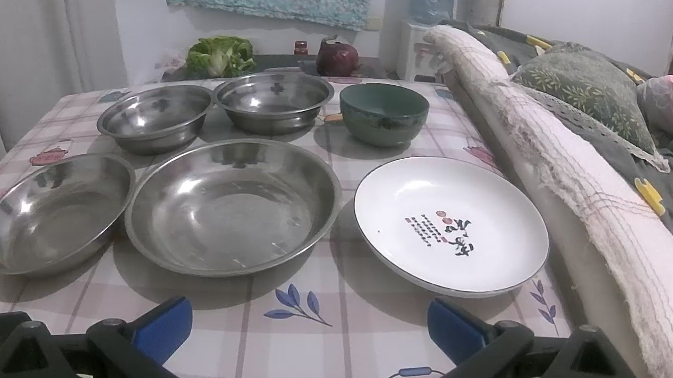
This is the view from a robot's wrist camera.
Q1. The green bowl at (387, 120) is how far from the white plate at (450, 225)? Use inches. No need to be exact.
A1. Approx. 6 inches

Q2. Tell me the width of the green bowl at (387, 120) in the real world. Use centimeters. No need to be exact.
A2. Approx. 10 centimeters

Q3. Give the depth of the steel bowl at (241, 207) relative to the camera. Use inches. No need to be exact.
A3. Approx. 14 inches

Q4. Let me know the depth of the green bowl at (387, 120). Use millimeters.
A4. Approx. 410 millimeters

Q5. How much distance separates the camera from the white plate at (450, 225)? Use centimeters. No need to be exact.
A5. Approx. 33 centimeters

